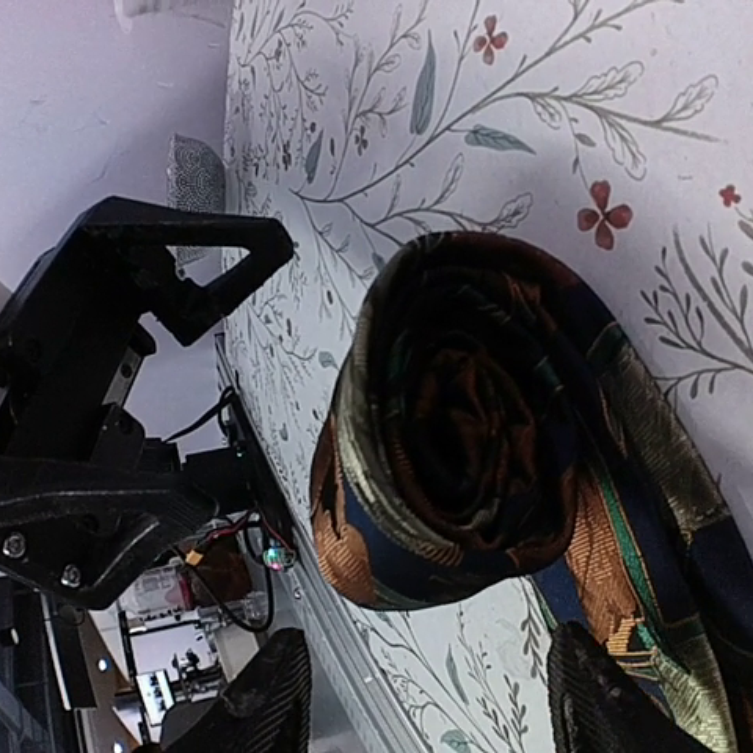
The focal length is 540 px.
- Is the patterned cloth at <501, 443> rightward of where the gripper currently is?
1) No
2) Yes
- 2) Yes
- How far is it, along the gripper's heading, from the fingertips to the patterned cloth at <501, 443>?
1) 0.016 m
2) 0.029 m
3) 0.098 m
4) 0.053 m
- 2) 0.029 m
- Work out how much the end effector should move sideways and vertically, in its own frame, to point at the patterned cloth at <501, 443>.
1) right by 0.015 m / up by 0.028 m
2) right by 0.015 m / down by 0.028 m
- 1) right by 0.015 m / up by 0.028 m
